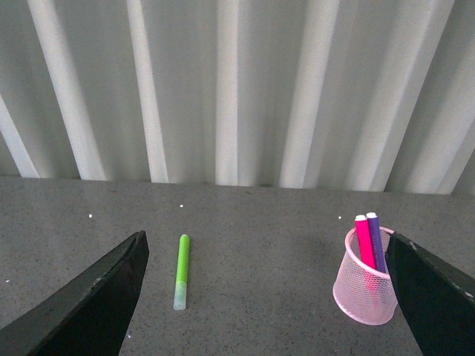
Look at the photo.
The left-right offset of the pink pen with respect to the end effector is 141 mm right.
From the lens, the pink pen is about 354 mm away.
